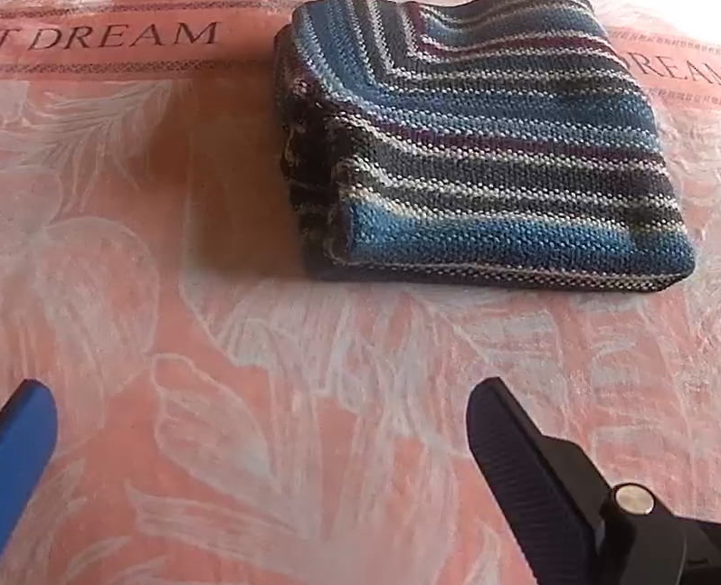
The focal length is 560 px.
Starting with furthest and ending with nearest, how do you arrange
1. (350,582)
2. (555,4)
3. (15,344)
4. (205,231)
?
(555,4)
(205,231)
(15,344)
(350,582)

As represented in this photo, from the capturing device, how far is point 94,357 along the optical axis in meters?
0.289

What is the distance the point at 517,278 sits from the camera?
33.6 centimetres

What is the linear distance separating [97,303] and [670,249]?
1.183ft

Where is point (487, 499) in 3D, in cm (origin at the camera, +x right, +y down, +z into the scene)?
(6.8, 10.7, 27.1)

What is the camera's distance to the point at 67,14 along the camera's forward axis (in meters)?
0.486

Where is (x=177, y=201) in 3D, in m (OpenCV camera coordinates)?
(-0.122, -0.061, 0.356)

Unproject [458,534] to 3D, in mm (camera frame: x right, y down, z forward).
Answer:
(53, 121, 259)

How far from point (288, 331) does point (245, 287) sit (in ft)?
0.126

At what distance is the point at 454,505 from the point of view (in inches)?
10.57

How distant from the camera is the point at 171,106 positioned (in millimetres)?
411

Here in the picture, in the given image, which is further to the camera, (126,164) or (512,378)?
(126,164)

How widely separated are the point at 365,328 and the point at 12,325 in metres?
0.216

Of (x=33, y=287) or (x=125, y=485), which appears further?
(x=33, y=287)

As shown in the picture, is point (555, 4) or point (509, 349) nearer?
point (509, 349)

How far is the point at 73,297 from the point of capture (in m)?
0.309

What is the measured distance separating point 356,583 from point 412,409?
0.320 feet

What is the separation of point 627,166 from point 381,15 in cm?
21.7

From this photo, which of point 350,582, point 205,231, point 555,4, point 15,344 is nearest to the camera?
point 350,582

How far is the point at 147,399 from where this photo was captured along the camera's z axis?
28.1 cm

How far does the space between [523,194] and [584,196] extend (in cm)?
4.3

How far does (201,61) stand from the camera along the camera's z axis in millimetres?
444

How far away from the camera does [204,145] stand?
1.269 feet
